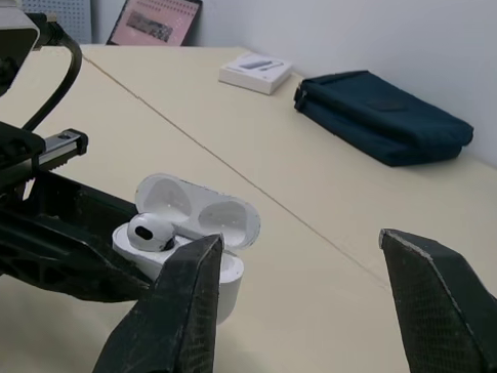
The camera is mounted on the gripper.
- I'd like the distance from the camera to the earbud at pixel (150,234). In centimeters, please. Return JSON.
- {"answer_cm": 14.5}
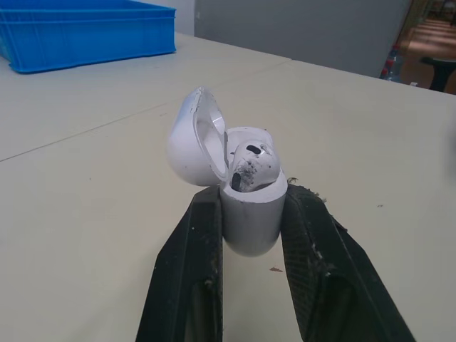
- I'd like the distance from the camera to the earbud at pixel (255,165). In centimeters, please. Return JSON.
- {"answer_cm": 7.5}
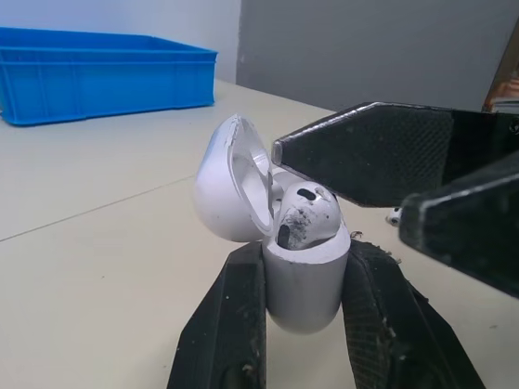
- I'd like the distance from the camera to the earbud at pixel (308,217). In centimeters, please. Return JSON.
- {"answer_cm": 7.7}
